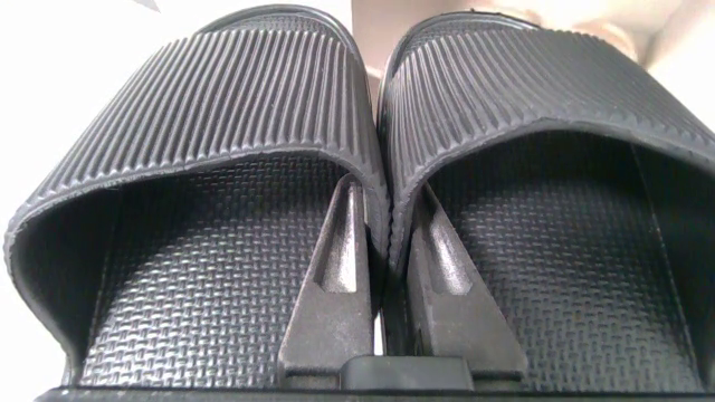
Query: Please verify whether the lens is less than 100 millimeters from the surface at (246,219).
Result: Nope.
